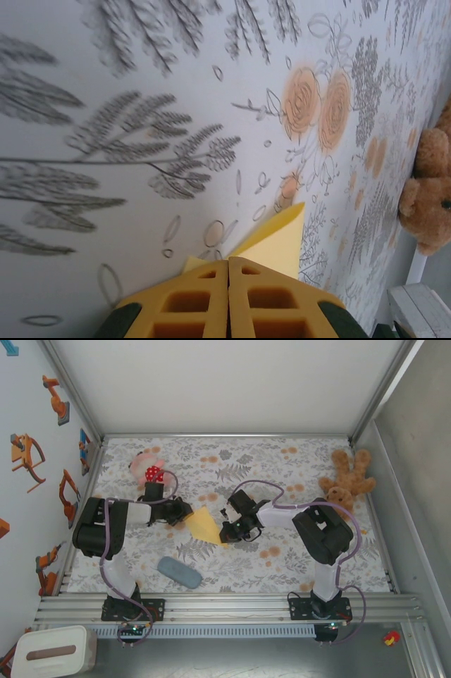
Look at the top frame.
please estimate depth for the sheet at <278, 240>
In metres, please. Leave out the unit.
0.114
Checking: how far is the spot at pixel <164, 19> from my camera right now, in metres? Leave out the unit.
0.058
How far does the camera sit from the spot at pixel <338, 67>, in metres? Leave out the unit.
0.135
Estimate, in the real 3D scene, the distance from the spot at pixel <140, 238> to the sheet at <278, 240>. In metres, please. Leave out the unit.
0.065
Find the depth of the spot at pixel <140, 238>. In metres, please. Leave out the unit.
0.067
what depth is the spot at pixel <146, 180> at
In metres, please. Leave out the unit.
0.065
